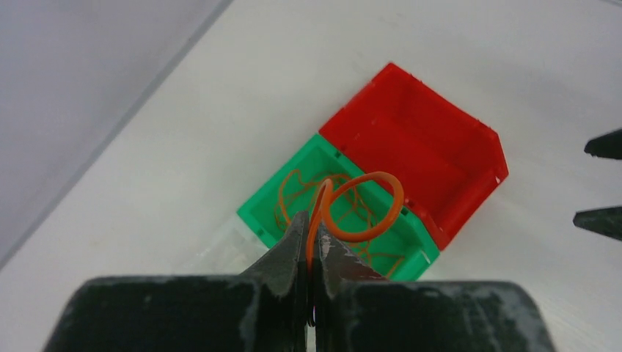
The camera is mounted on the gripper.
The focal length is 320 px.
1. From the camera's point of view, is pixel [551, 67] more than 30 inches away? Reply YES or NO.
NO.
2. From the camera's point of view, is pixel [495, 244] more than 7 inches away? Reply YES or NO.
YES.
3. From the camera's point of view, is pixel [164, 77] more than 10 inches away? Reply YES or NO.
YES.
